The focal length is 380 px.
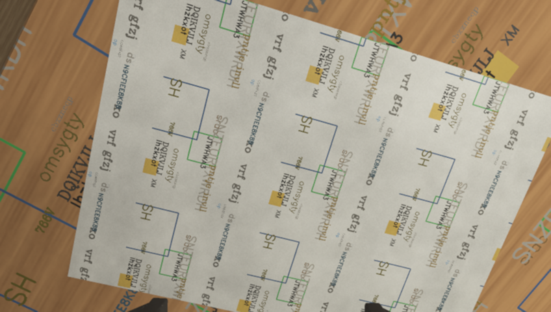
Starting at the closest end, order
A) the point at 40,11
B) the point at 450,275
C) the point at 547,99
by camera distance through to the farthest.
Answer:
1. the point at 40,11
2. the point at 547,99
3. the point at 450,275

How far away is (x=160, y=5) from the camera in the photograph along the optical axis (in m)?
0.230

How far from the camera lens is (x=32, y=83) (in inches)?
9.30

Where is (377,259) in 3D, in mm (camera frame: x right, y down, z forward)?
(75, 76, 280)

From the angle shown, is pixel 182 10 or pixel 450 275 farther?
pixel 450 275

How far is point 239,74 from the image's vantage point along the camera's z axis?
242 millimetres

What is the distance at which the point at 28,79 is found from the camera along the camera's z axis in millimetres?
236

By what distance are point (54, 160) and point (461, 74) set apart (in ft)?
0.887

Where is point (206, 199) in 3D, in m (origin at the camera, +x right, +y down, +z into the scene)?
(-0.047, 0.030, 0.261)

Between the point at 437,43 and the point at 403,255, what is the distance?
14.9cm

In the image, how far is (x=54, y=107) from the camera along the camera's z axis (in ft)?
0.789

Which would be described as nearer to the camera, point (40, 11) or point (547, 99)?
point (40, 11)

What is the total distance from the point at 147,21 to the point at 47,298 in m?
0.204

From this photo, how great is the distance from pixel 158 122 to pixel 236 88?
0.054m

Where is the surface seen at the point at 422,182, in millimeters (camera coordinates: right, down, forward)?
(102, 18, 267)

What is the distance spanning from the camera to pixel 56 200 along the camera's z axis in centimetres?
25.5

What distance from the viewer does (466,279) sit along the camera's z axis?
0.289 m

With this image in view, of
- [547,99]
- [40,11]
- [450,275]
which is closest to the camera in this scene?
[40,11]

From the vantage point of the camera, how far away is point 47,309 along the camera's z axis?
273 millimetres

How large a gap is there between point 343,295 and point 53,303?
8.21 inches

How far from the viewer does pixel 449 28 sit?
24.4cm

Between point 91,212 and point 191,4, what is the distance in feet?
0.493
